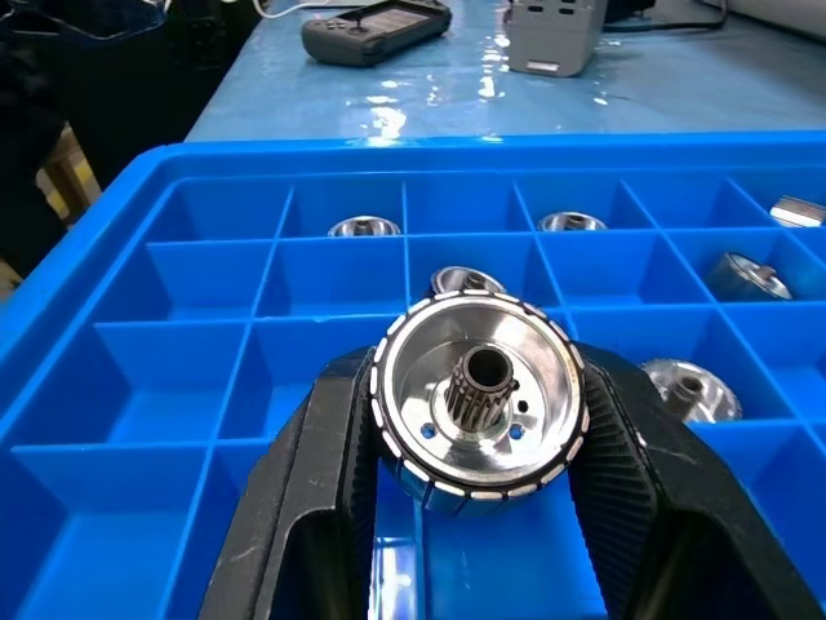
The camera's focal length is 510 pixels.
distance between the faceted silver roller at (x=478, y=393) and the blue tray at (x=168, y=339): 5 inches.
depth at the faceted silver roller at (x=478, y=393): 3 inches.
